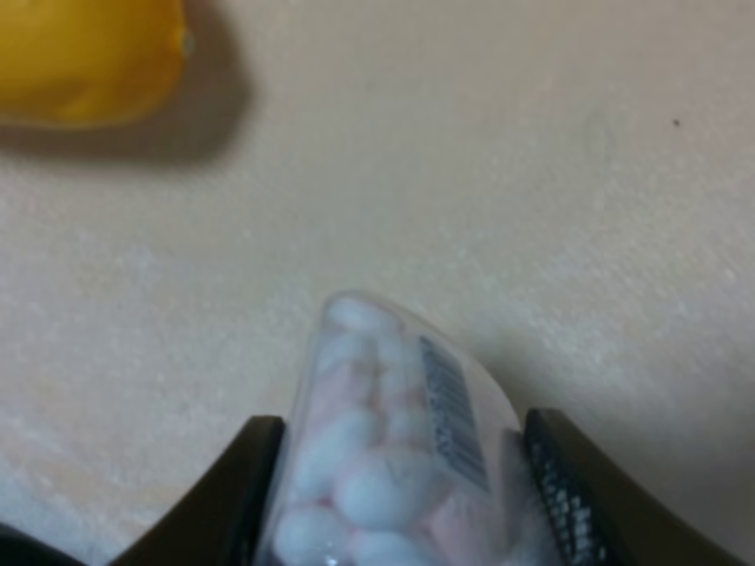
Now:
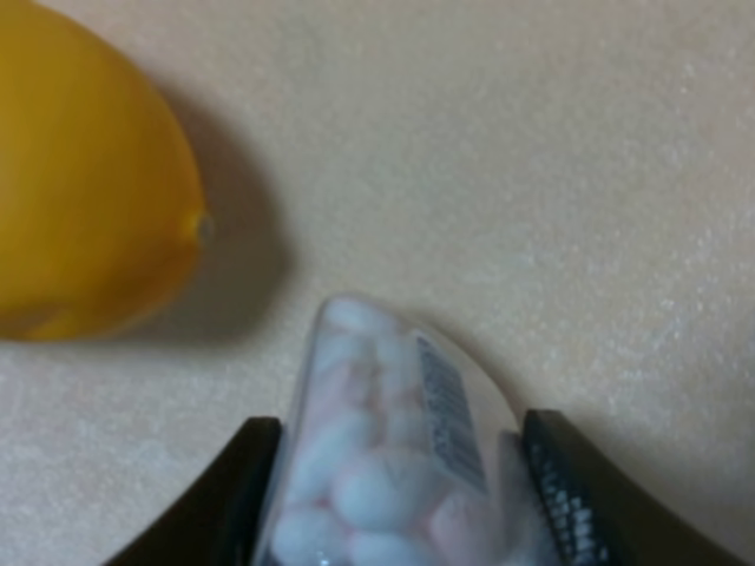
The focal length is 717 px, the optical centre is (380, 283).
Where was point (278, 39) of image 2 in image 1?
out of view
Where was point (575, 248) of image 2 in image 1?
[463, 81]
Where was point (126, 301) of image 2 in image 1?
[132, 87]
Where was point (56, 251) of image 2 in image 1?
[86, 37]
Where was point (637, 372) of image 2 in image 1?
[507, 178]
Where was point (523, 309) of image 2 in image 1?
[425, 130]
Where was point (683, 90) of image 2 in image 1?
out of view
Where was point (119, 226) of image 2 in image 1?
[129, 25]
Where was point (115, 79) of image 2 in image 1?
out of view
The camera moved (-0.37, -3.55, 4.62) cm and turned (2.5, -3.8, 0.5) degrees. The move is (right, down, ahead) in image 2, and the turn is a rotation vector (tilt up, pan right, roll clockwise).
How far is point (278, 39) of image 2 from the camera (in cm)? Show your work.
Same point in image 1: out of view, so can't triangulate
Depth ≈ 13.0 cm
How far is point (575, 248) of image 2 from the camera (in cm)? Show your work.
Same point in image 1: (463, 81)
Lens distortion: small
Corrected for the turn = (463, 81) rotated by (-2.5, 3.8, -0.5) degrees = (509, 112)
Shift in y = 112 - 248 = -136 px
Pixels from centre = 112 - 283 = -171 px
Depth = (focal length × move down - pixels from centre × move ahead) / shift = (717 × (-3.55) - (-171) × 4.62) / (-136) = (-2545.35 - (-790.02)) / (-136) = -1755.33 / (-136) = 12.9 cm
